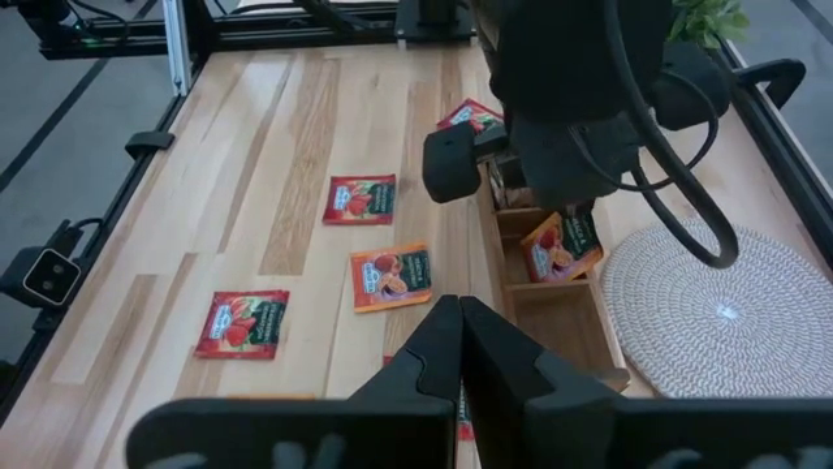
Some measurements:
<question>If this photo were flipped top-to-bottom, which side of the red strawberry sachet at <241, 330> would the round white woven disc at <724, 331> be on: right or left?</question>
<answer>Right</answer>
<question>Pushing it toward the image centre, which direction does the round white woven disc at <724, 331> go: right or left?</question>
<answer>Left</answer>
